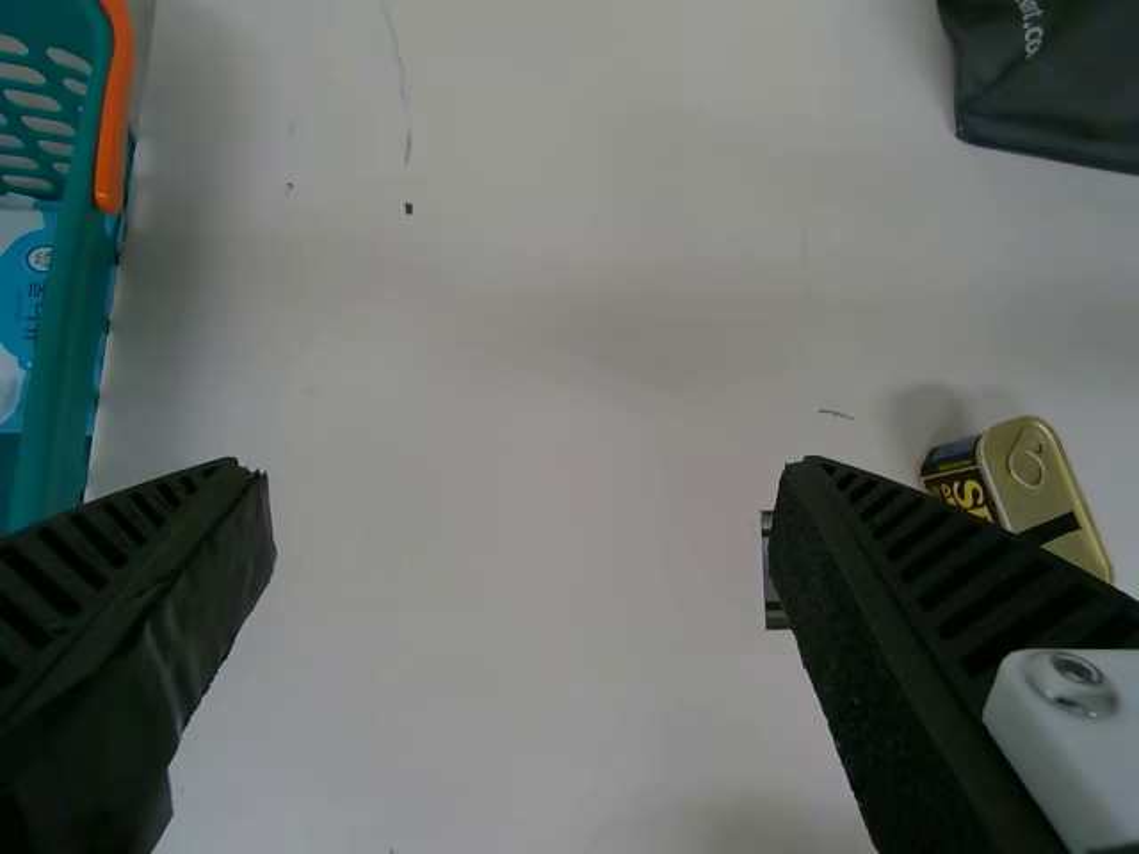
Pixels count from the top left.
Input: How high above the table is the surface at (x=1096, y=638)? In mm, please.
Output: 274 mm
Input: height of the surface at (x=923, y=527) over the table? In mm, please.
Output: 253 mm
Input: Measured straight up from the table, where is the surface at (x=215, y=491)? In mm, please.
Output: 221 mm
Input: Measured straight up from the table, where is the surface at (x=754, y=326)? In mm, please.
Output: 0 mm
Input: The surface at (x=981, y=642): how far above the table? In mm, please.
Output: 269 mm
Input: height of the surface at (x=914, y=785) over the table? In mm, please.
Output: 269 mm
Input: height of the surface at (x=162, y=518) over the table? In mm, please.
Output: 226 mm
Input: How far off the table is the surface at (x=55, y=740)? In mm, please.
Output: 256 mm
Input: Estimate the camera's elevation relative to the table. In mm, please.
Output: 333 mm
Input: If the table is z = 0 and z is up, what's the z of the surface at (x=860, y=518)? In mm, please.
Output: 247 mm
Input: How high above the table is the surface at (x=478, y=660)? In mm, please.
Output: 0 mm
